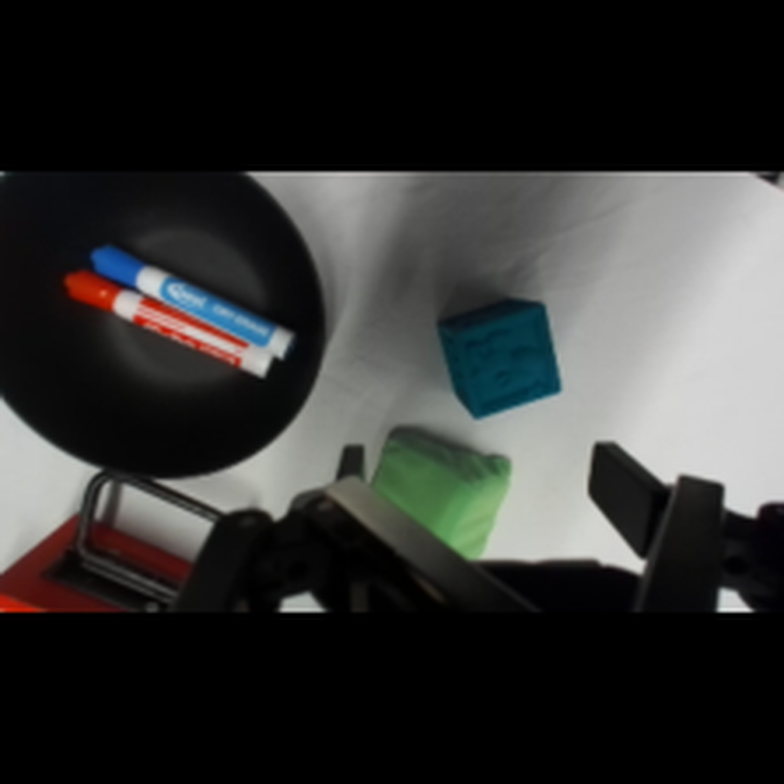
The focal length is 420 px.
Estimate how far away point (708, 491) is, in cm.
9.9
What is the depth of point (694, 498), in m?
0.096
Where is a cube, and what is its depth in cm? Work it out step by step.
Pixel: (498, 358)
Opposite edges: (453, 373), (550, 341)
Size in pixels = sqrt((550 - 453)**2 + (373 - 341)**2) = 102 px
True size ~ 5.9 cm
Depth = focal length * true size / size in pixels = 420 * 5.9 / 102 = 24.3 cm
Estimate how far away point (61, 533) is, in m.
0.275
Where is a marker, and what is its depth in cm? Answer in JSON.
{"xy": [85, 288], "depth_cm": 24.4}
